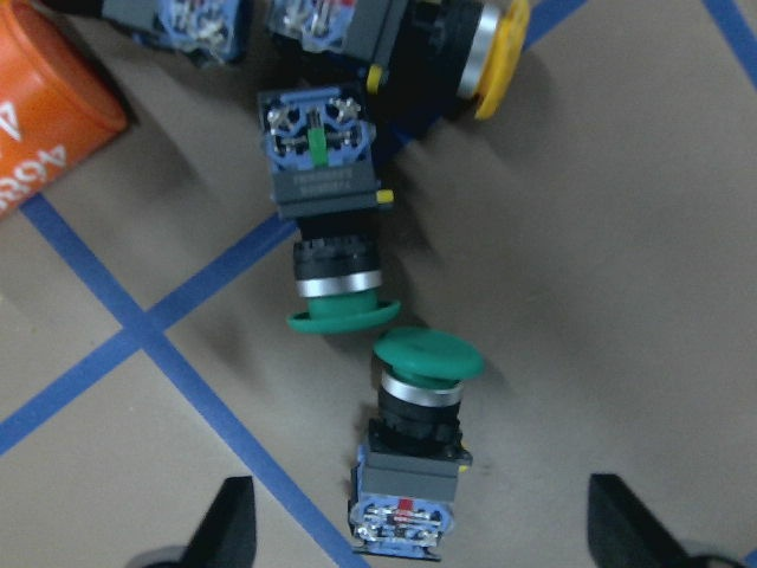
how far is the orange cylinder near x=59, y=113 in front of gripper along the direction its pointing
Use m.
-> 0.006 m
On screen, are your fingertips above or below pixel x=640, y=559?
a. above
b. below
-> a. above
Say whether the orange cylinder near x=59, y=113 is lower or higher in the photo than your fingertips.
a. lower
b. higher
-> b. higher
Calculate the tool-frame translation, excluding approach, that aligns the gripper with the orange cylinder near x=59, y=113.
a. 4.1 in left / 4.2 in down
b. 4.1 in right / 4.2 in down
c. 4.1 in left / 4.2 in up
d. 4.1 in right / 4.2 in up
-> c. 4.1 in left / 4.2 in up
